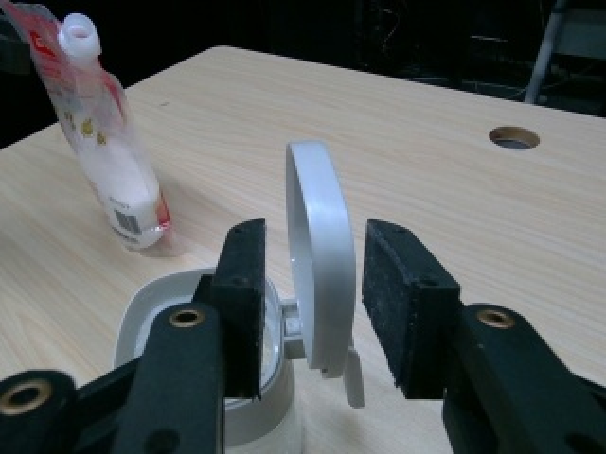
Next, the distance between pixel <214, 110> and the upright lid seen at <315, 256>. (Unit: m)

approx 0.487 metres

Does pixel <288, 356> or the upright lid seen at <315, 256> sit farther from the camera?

My answer is pixel <288, 356>.

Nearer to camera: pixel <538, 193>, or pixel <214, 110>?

Pixel <538, 193> is in front.

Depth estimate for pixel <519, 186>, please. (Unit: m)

0.397 metres.

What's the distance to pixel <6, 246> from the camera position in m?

0.383 metres, roughly.

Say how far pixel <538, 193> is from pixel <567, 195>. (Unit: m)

Roughly 0.023 metres.

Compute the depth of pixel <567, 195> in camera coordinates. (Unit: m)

About 0.382 metres.

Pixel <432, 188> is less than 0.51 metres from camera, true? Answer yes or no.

Yes.

